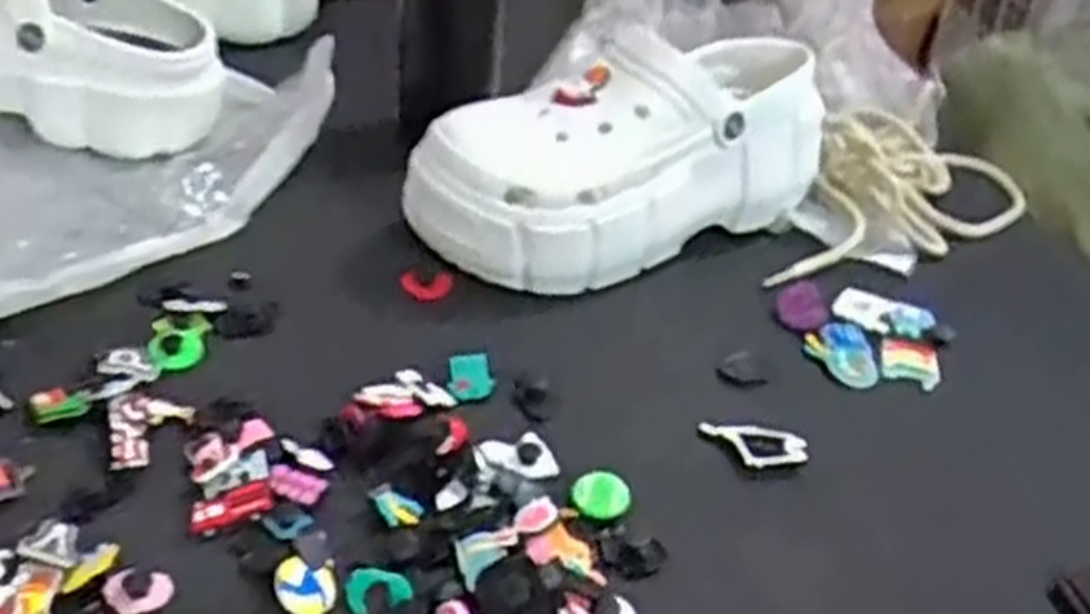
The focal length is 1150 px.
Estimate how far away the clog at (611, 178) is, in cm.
64.0
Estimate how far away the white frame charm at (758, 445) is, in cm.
52.4
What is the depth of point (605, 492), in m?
0.484
